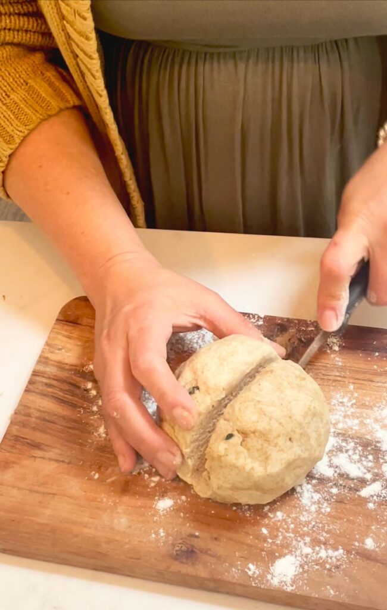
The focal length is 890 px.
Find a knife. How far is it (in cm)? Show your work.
Location: (353, 304)
Opposite edges: (303, 367), (368, 262)
Apparent size = √((368 − 303)² + (367 − 262)²) = 123 px
Real size ≈ 9.5 cm
Depth = focal length × real size / apparent size = 890 × 9.5 / 123 = 68.7 cm
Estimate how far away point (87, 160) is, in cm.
73.3
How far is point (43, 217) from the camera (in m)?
0.73
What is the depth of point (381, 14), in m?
0.64
